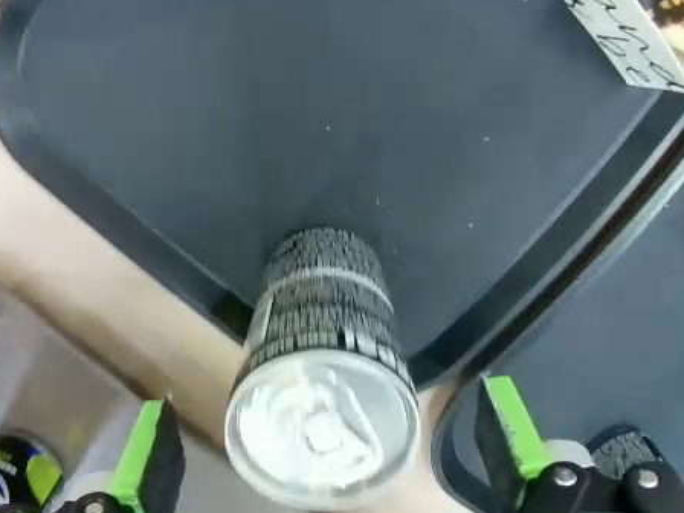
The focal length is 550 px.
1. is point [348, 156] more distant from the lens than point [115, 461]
no
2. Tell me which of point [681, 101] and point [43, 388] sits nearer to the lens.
point [681, 101]
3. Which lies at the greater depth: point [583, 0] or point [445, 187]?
point [445, 187]
